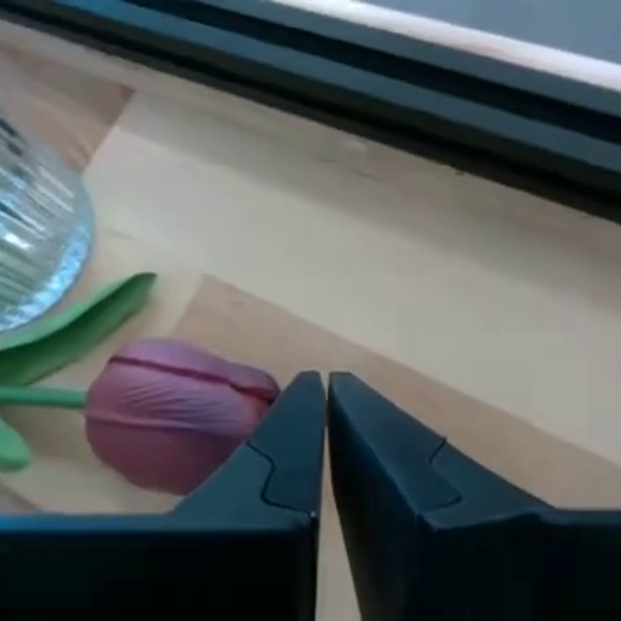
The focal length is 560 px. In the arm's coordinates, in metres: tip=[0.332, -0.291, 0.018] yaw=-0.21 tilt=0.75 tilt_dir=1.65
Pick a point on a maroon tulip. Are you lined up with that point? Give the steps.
Maroon tulip: pixel (173, 414)
Going straight down, the gripper lands at: (354, 419)
Error right in the image: about -0.035 m
Error up in the image: about -0.001 m
Image right, in the arm's axes = (cos(yaw), sin(yaw)) = (cos(-0.21), sin(-0.21)) = (0.978, -0.208)
Image up, in the arm's axes = (-sin(yaw), cos(yaw)) = (0.208, 0.978)
Move = error right * image right + error up * image up = -0.035 * (0.978, -0.208) + (-0.001) * (0.208, 0.978) = (-0.034, 0.006) m
New position = tip + move = (0.332, -0.291) + (-0.034, 0.006) = (0.298, -0.285) m
Distance to move = sqrt((-0.034)^2 + 0.006^2) = 0.035 m
Lined up (within 0.02 m)? 0.035 >= 0.02, so no
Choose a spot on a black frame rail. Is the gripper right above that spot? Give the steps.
Black frame rail: pixel (509, 121)
Going straight down, the gripper lands at: (354, 419)
Error right in the image: about 0.041 m
Error up in the image: about 0.062 m
Image right, in the arm's axes = (cos(yaw), sin(yaw)) = (cos(-0.21), sin(-0.21)) = (0.978, -0.208)
Image up, in the arm's axes = (-sin(yaw), cos(yaw)) = (0.208, 0.978)
Move = error right * image right + error up * image up = 0.041 * (0.978, -0.208) + 0.062 * (0.208, 0.978) = (0.053, 0.052) m
New position = tip + move = (0.332, -0.291) + (0.053, 0.052) = (0.385, -0.239) m
Distance to move = sqrt(0.053^2 + 0.052^2) = 0.074 m
Lined up (within 0.02 m)? 0.074 >= 0.02, so no
